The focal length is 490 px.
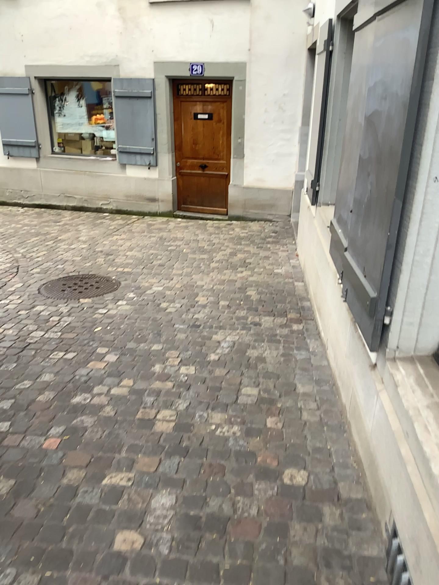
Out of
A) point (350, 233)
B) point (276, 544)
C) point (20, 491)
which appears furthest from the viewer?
point (350, 233)

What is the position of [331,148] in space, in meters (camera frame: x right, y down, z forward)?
(0.96, -1.17, 4.12)

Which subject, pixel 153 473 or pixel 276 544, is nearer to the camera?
pixel 276 544

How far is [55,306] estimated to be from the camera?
4.03 meters

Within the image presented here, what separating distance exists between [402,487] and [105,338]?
2399mm

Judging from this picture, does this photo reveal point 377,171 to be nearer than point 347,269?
Yes

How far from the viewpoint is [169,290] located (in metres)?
4.38

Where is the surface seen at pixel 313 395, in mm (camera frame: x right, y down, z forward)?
(515, 595, 2645)

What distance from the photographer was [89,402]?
2.60 m

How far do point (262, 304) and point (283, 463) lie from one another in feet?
6.58

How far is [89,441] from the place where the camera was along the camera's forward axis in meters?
2.28

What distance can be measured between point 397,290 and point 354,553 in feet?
2.99

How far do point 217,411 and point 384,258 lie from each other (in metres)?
1.17

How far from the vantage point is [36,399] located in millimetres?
2631

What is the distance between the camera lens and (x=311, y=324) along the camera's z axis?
358 cm

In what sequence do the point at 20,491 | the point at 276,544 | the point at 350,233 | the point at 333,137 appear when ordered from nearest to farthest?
the point at 276,544
the point at 20,491
the point at 350,233
the point at 333,137

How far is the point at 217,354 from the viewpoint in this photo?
3162 mm

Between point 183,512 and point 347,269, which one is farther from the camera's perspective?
point 347,269

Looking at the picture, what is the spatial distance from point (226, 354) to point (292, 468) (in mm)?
1178

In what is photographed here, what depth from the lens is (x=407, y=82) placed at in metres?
1.58

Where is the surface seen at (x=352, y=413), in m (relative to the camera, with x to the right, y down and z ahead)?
(0.61, 0.59, 2.23)

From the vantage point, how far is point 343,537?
67.0 inches

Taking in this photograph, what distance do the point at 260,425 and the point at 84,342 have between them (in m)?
1.53
